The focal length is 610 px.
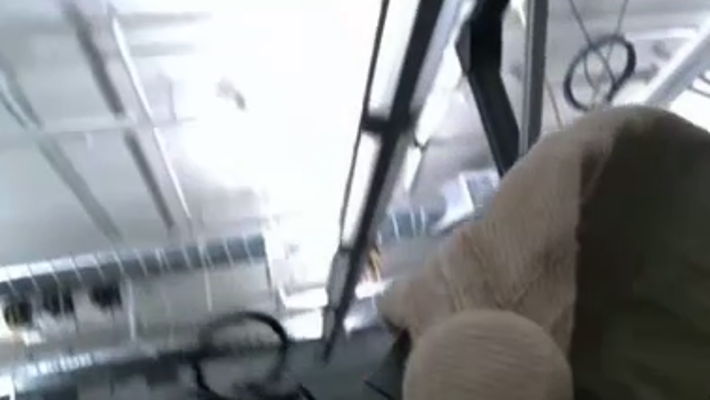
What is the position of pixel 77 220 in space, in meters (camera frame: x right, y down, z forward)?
(-1.709, 0.133, 3.880)

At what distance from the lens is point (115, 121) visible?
10.284 feet

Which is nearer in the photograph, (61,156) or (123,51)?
(123,51)

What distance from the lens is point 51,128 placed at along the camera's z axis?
10.179 ft

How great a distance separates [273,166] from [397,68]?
1984mm

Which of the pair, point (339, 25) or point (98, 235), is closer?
point (339, 25)

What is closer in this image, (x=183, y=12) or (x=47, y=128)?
(x=183, y=12)

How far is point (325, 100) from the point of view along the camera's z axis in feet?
10.805

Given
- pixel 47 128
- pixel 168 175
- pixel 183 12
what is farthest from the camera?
pixel 168 175

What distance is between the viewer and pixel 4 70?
2723mm

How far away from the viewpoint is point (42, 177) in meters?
3.442

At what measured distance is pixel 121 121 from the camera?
10.311 feet

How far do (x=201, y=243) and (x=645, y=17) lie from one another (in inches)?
123.29

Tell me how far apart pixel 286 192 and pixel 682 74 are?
96.99 inches

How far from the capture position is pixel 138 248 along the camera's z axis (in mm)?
4313

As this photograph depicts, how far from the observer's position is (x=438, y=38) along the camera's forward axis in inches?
67.78

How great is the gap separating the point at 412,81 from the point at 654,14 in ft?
6.236

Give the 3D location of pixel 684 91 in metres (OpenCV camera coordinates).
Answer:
(1.883, -0.623, 3.368)

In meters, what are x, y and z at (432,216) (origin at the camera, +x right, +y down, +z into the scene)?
(0.612, 0.134, 4.702)

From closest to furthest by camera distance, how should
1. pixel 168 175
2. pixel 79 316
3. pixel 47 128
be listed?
pixel 47 128 → pixel 168 175 → pixel 79 316

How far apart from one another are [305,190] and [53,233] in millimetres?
1602

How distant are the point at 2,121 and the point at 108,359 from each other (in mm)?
2658

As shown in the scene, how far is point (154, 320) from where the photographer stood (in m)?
5.014
